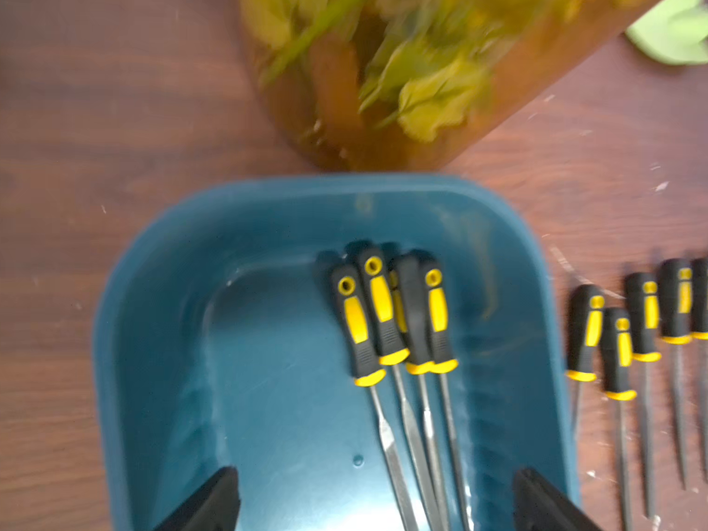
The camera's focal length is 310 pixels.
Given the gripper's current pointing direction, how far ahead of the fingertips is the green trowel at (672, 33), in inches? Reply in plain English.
About 10.3 in, forward only.
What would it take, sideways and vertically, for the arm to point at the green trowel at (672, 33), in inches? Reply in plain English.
It needs 9.8 in right and 6.0 in up.
